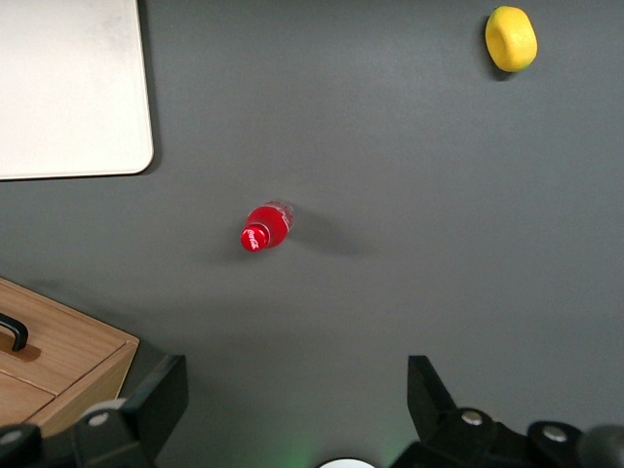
Operator: Distance of the spot at (518, 302) from the lens? Answer in inches.
Robot: Around 23.0 inches
Operator: Which one is deeper in the image, the spot at (377, 93) or the spot at (282, 216)?
Robot: The spot at (377, 93)
Operator: What is the depth value of the spot at (181, 387)? Answer in inches.
Robot: Around 5.4 inches
Operator: how far is it the spot at (518, 302) to the spot at (237, 297)
Answer in inches.
Robot: Around 17.4 inches
